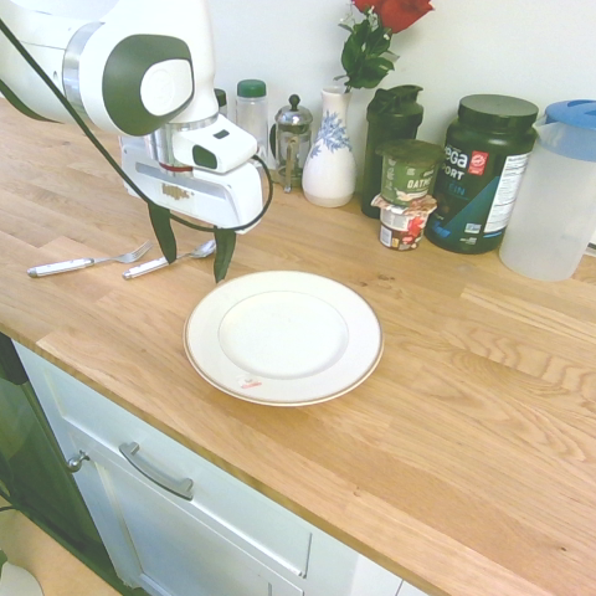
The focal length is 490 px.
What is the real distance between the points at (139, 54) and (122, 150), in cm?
22.0
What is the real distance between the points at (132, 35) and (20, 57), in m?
0.111
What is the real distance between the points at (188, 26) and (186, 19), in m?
0.006
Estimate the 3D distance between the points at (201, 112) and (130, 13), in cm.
11.8
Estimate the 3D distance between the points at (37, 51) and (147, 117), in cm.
11.1
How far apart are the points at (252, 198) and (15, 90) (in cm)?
25.3
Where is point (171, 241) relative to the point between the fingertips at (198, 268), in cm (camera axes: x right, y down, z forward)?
-3.6, -3.8, -0.5
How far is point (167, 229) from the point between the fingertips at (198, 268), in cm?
6.9
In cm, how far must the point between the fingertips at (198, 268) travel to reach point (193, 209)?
11.1
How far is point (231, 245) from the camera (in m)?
0.631
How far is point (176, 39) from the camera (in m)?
0.440
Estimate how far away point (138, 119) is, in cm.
43.1
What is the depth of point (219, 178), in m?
0.535
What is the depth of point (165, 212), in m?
0.648
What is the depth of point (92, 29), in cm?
41.5
